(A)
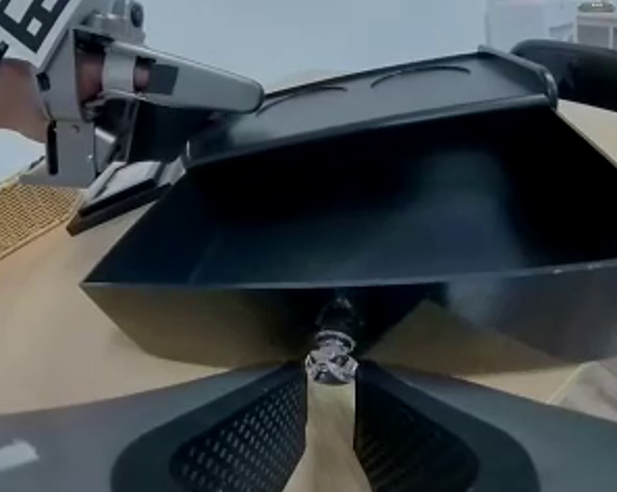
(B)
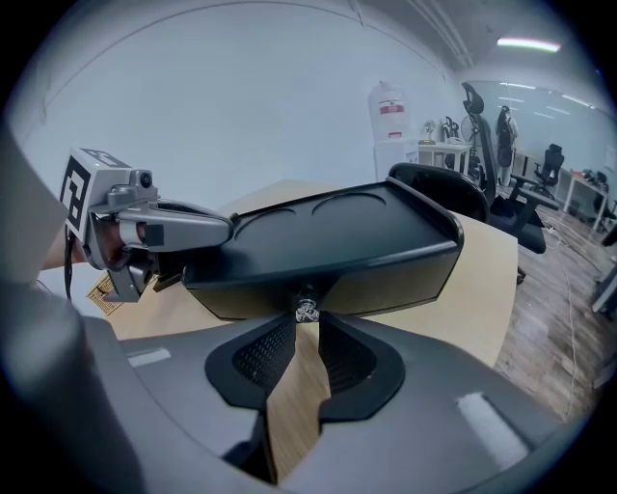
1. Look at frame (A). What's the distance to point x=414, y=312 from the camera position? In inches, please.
4
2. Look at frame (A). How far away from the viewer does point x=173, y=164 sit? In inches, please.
16
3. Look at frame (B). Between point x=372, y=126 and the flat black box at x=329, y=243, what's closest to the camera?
flat black box at x=329, y=243
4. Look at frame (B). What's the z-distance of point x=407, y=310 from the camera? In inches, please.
4
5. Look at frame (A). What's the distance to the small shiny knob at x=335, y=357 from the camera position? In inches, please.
4
